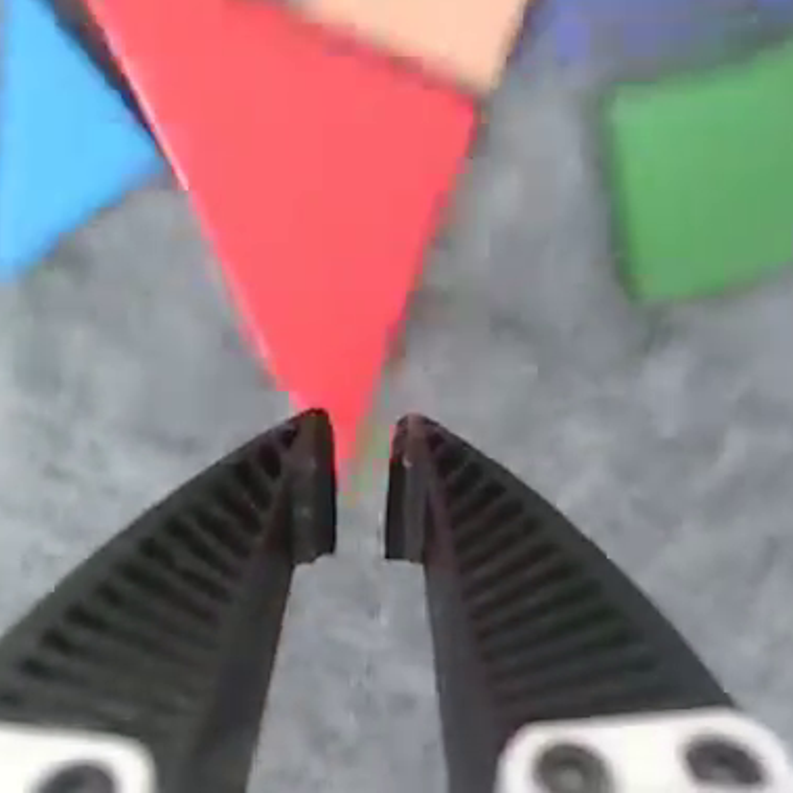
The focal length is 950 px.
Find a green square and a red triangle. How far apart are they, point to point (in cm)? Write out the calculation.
Green square: at (716, 153), depth ~ 17.0 cm
Red triangle: at (316, 153), depth ~ 15.8 cm
Difference in the image plane ~ 7.0 cm
Depth difference = 17.0 - 15.8 = 1.2 cm
Straight-line distance = sqrt(difference in the image plane**2 + depth difference**2) = sqrt(7.0**2 + 1.2**2) = 7.1 cm
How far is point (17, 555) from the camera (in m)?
0.18
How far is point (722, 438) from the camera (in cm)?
19.2
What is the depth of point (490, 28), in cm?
15.7
